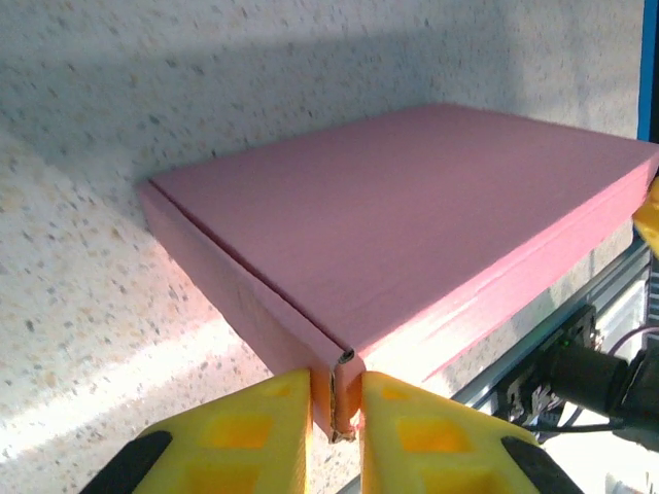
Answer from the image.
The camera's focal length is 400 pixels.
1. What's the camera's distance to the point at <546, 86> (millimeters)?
Approximately 362 millimeters.
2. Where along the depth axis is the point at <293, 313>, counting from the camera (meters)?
Approximately 0.096 meters.
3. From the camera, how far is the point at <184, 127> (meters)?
Approximately 0.181 meters.
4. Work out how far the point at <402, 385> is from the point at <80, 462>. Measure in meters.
Approximately 0.170 meters.
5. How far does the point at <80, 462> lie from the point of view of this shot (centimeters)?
Approximately 17.5 centimeters.
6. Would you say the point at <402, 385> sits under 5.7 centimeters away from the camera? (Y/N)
N.
